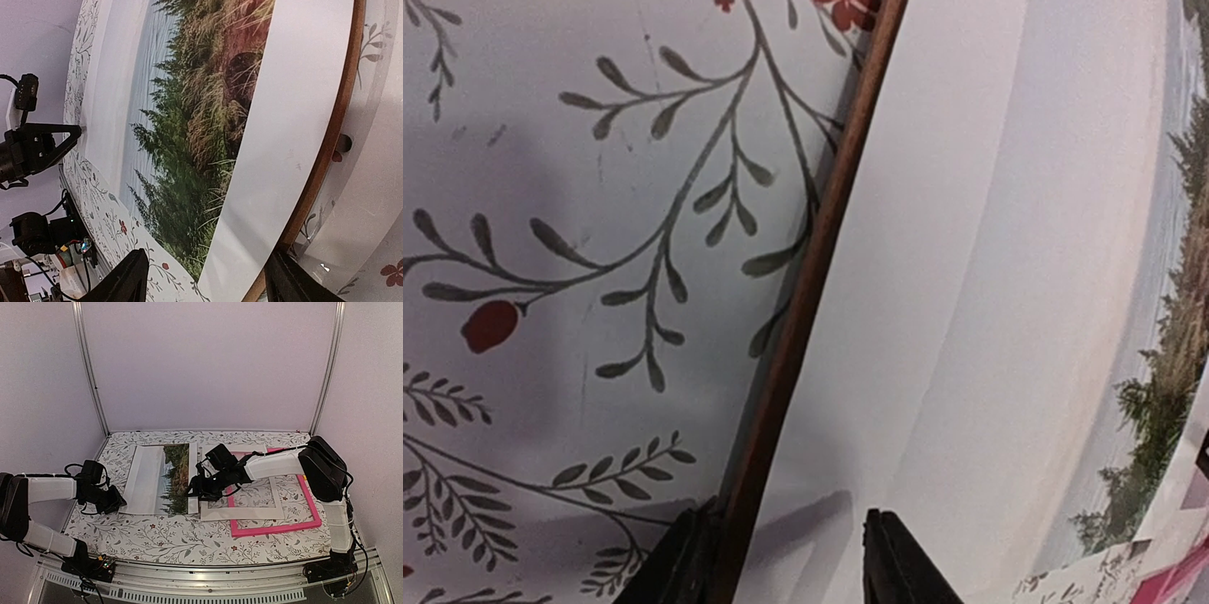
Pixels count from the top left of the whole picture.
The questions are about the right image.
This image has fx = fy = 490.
### Where is the brown backing board at (813, 263) left-right relative to the gripper fingers, and how far? (in inches) Positive means right.
0.2

### Measure how far the brown backing board at (813, 263) sits above or below the gripper's centerline in the wrist view. (in inches) Positive means up.
1.9

### Find the distance between the brown backing board at (813, 263) and the camera. (in inches)
3.8

